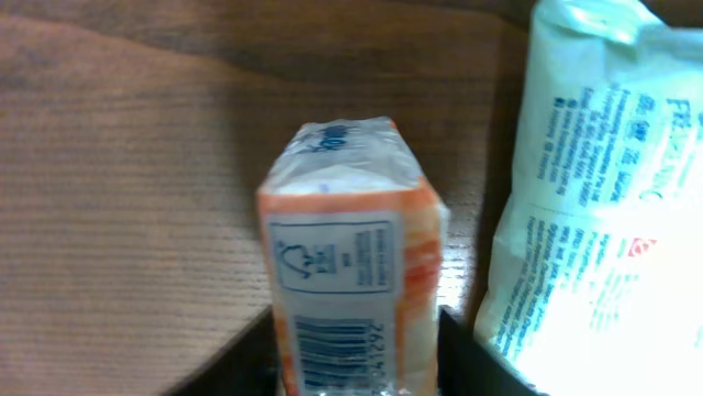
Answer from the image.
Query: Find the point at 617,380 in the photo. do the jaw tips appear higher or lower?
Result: In the photo, the jaw tips appear higher than the point at 617,380.
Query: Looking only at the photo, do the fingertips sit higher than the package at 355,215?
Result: No.
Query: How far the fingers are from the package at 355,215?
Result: 5.9 cm away.
